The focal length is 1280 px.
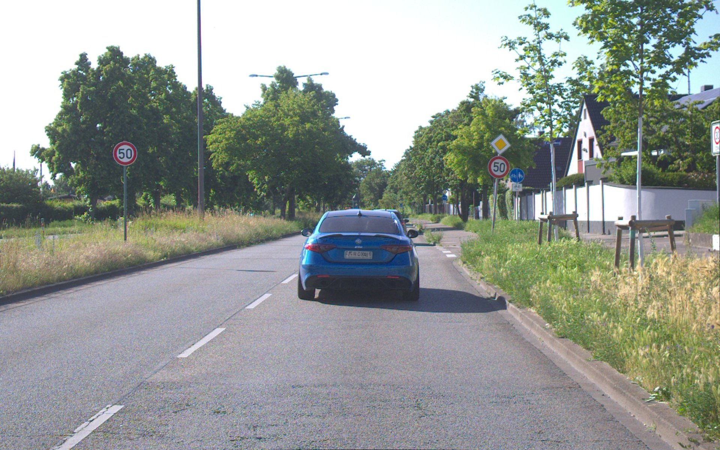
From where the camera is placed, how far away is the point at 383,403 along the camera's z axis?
32.7 feet

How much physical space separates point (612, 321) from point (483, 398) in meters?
2.44

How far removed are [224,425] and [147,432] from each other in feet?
1.91

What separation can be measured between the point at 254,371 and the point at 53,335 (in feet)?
13.1

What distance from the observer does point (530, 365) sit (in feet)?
40.7

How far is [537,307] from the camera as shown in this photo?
17400mm

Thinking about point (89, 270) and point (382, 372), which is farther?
point (89, 270)

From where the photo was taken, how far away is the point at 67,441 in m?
8.22

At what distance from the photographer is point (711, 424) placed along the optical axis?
793 centimetres

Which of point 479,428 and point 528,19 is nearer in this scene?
point 479,428

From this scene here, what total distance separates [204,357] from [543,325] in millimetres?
4656

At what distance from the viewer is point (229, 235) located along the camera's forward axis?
1726 inches

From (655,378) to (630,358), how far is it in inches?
39.5

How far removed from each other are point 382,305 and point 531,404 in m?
9.36

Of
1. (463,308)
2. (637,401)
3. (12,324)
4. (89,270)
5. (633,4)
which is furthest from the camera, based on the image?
(89,270)

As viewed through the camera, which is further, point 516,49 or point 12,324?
point 516,49

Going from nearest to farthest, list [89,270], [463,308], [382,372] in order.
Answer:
[382,372]
[463,308]
[89,270]

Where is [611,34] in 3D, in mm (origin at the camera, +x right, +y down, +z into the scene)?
(3345, -2432, 16933)

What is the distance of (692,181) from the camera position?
46.3 metres

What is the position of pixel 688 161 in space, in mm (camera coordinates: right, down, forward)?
(13937, -2486, 54180)

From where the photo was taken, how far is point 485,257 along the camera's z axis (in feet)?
94.6

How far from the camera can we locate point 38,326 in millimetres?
15678

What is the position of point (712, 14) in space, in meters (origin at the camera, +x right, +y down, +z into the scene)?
(4.73, -2.72, 17.10)
